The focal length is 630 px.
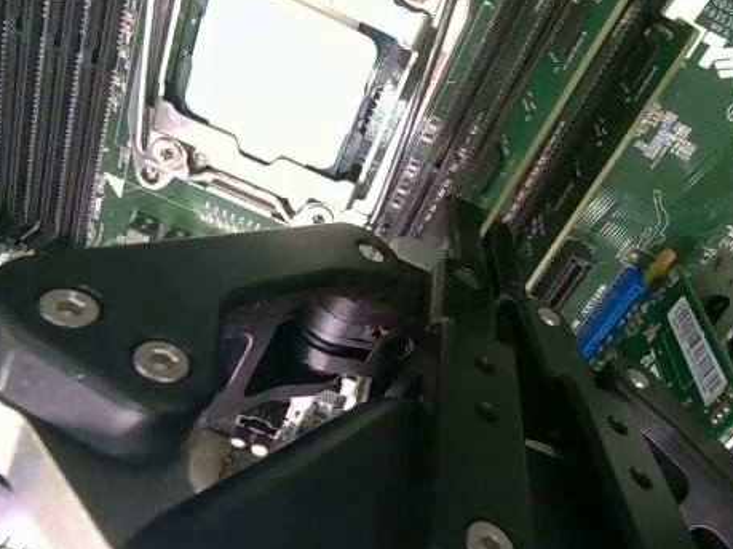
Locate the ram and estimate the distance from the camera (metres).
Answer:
[554, 93], 0.150 metres

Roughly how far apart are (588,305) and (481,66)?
8.2 cm

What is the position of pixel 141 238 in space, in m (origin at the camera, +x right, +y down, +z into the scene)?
(-0.068, -0.011, 0.198)

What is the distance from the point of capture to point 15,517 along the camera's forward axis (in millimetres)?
78

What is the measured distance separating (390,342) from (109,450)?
0.057 meters

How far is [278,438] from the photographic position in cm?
23.8

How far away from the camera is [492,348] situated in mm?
99

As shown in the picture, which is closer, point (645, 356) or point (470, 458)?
point (470, 458)

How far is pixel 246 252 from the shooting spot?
9.8 cm

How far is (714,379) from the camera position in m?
0.130

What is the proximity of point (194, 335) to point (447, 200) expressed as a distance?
0.301 ft

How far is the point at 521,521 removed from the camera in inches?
2.65

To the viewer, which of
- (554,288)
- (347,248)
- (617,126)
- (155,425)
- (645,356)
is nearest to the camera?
(155,425)

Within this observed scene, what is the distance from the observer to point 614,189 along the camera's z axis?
0.171 metres

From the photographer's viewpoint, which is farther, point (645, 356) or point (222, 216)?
point (222, 216)

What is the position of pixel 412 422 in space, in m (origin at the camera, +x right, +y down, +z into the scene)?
(0.006, 0.020, 0.085)

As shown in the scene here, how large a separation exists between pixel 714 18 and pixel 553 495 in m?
0.125

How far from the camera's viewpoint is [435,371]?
0.292 feet
